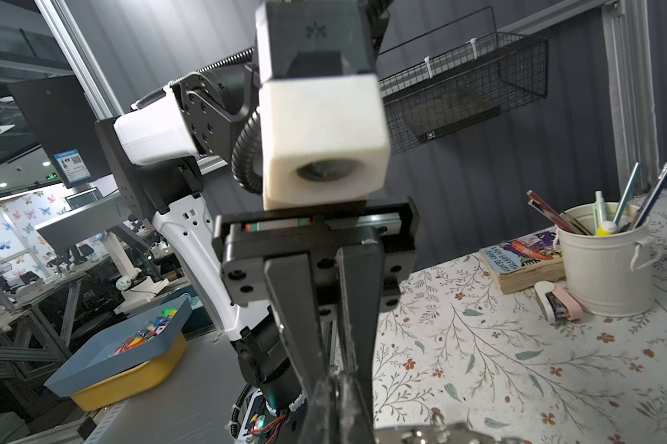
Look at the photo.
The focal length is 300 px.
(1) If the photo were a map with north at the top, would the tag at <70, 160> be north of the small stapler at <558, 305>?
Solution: yes
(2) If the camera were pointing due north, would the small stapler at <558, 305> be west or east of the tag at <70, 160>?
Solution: east
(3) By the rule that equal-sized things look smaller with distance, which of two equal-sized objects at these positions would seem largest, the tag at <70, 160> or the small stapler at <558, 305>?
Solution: the small stapler
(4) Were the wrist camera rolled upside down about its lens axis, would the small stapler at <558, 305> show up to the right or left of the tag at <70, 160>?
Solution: left
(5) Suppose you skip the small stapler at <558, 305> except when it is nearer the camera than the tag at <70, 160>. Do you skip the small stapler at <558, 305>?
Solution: no
